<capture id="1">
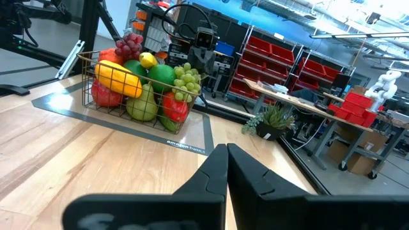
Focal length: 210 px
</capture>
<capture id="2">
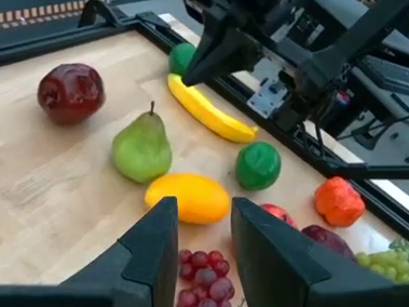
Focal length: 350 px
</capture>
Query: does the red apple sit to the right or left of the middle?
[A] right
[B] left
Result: [B]
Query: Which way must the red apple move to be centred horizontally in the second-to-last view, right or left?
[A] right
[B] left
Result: [A]
